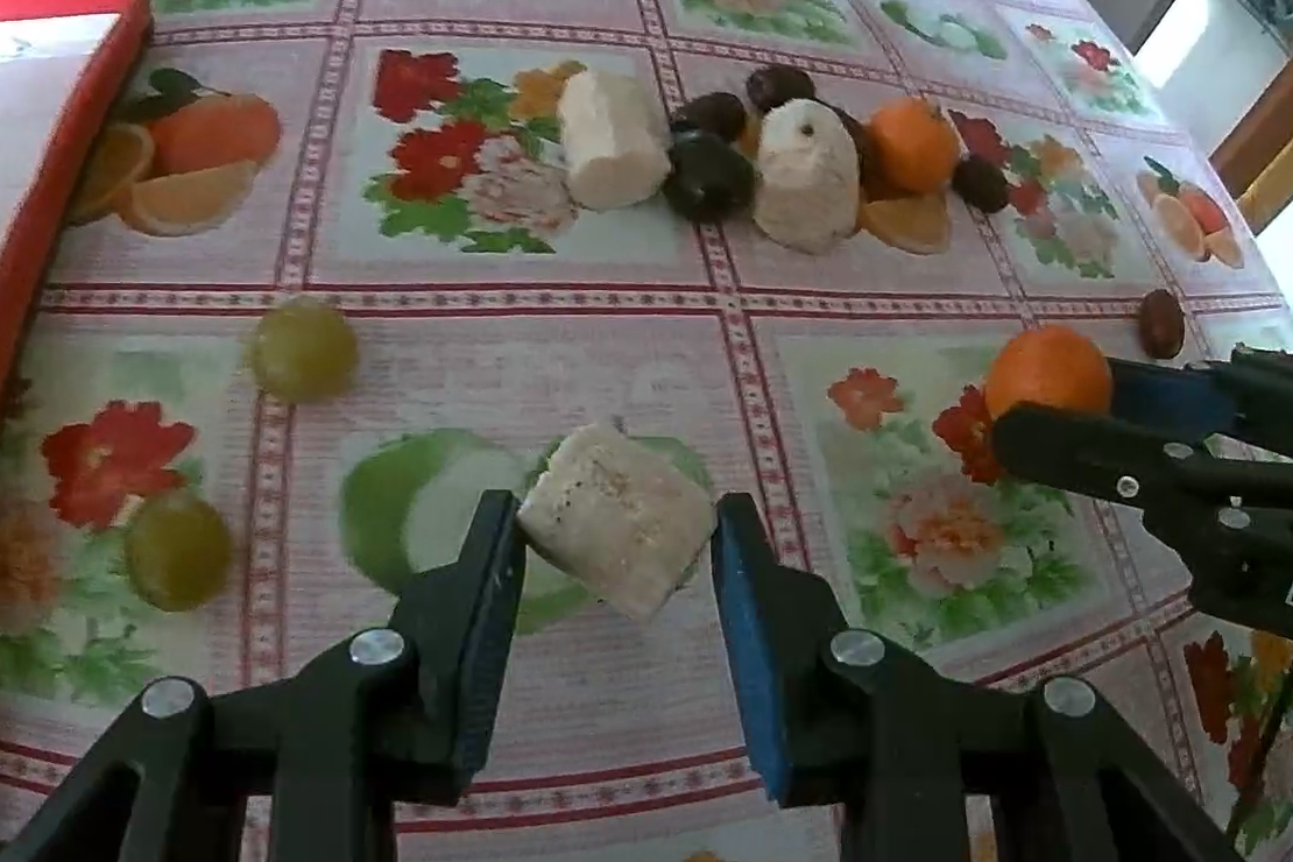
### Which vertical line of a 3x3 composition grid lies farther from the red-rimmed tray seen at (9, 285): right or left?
right

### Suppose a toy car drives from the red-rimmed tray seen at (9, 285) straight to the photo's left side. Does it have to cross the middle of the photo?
no

